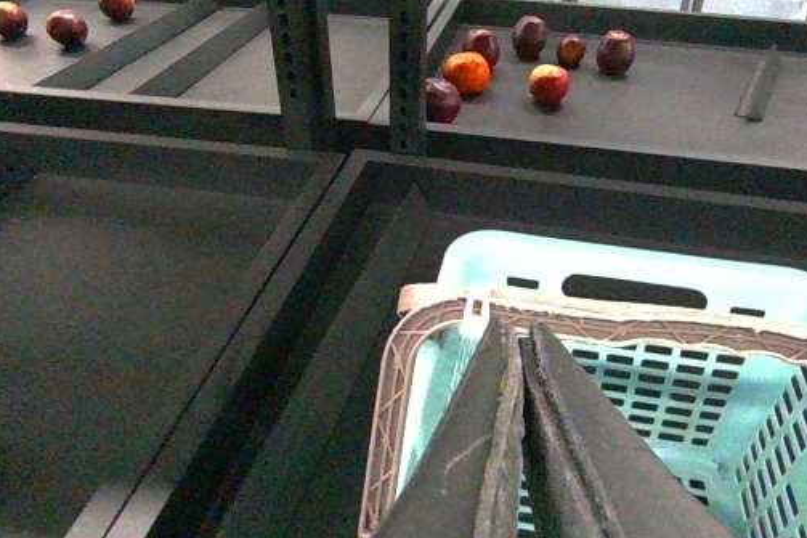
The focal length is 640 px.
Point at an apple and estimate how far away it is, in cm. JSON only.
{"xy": [547, 81], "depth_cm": 120.6}
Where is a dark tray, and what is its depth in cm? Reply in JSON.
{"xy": [390, 216], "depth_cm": 87.5}
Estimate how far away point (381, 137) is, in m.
0.970
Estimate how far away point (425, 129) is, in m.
0.929
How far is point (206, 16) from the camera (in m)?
1.716
